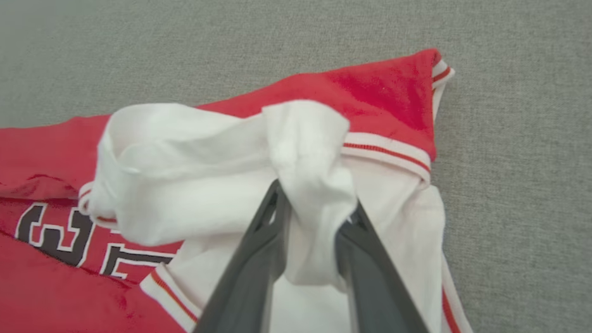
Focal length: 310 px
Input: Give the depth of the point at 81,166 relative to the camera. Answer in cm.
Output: approx. 20.3 cm
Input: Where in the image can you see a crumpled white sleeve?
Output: 198,168
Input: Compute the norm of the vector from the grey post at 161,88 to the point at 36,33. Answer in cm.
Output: The camera can't see the grey post from here.
